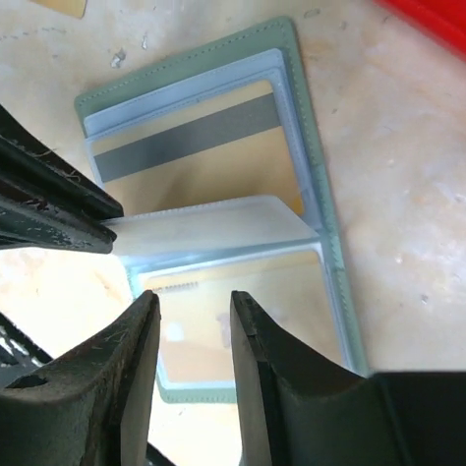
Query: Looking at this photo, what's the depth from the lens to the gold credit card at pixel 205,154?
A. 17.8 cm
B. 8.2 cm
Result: A. 17.8 cm
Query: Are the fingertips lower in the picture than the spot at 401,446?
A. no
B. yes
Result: A. no
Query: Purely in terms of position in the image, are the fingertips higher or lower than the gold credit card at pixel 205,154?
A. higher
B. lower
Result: B. lower
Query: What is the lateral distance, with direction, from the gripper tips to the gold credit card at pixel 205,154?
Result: Right 0.3 cm
